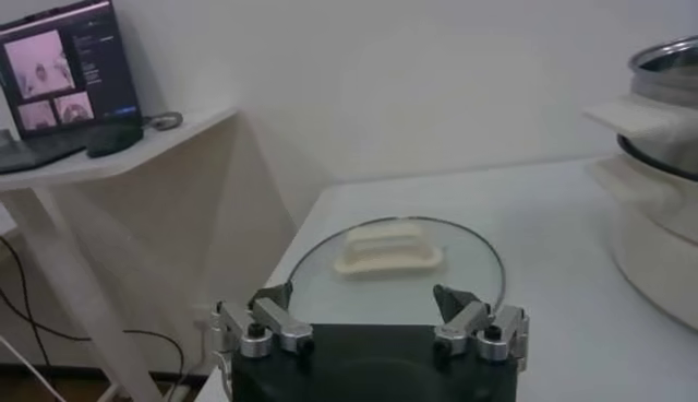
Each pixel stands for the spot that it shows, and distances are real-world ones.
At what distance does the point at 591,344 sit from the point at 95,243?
119.6 centimetres

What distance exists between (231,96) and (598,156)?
2.354 ft

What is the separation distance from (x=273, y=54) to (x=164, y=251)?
0.630m

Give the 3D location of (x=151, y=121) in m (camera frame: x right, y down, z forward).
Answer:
(-0.366, -0.148, 0.652)

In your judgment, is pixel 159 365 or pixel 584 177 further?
pixel 159 365

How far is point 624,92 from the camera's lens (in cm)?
60.0

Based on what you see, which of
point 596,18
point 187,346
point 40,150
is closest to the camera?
point 596,18

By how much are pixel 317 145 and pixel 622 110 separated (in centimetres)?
55.1

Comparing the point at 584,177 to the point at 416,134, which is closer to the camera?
the point at 584,177

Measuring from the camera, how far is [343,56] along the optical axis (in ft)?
2.200

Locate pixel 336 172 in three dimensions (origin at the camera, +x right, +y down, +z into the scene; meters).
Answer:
(-0.031, -0.066, 0.772)

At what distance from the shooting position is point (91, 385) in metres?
1.364

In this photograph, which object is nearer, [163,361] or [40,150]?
[40,150]

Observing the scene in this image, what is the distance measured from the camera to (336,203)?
69.6cm

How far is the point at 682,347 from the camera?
30.4 cm

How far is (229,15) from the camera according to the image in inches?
26.80

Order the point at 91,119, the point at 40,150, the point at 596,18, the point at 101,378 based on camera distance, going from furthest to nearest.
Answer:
1. the point at 101,378
2. the point at 91,119
3. the point at 40,150
4. the point at 596,18

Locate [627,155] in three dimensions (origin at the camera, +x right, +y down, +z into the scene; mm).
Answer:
(255, -43, 327)

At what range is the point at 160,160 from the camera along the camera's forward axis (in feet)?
2.799

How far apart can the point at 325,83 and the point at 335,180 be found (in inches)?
7.96

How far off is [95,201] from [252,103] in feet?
1.870

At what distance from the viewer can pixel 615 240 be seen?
407mm

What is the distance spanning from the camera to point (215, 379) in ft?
1.254
